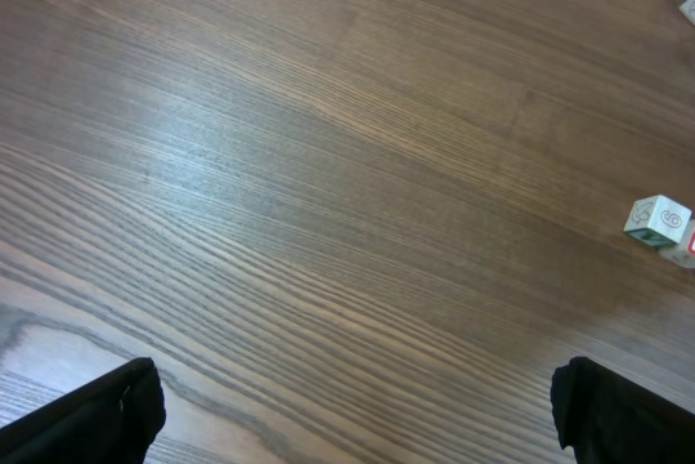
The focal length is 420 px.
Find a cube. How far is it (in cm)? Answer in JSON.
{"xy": [659, 217], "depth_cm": 32.8}
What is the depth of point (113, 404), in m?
0.079
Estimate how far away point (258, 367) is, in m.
0.316
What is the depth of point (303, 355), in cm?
32.0
